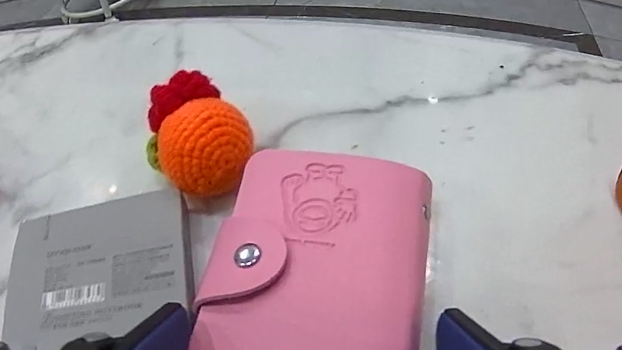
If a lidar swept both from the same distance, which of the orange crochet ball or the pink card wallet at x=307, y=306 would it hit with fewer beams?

The orange crochet ball.

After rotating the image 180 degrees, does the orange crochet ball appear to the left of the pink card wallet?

No.

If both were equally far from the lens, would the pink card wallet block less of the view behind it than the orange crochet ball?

No.

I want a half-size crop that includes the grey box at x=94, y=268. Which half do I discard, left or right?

Right.

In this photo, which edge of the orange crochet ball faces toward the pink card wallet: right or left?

Right.

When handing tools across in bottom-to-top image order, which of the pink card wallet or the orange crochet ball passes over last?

The orange crochet ball.

